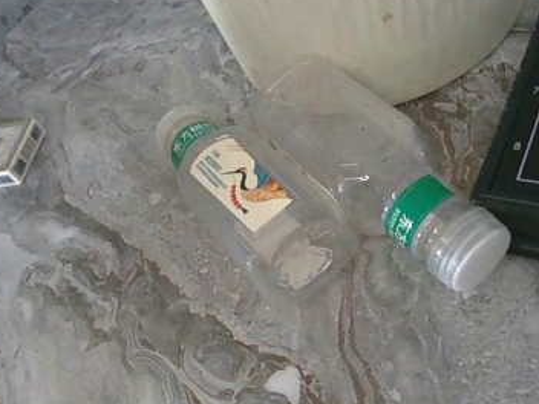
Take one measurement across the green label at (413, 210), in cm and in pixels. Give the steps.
True size ≈ 3.5 cm
Endpoints: (392, 238), (437, 181)
Size in the image = √((437 − 392)² + (238 − 181)²) = 73 px
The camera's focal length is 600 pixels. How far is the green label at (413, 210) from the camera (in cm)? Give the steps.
Depth = focal length × true size ÷ size in the image = 600 × 3.5 ÷ 73 = 28.8 cm
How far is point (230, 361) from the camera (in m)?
0.33
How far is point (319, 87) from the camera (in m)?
0.34
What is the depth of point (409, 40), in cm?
35.4
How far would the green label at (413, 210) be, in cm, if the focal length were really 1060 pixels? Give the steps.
Depth = focal length × true size ÷ size in the image = 1060 × 3.5 ÷ 73 = 50.8 cm
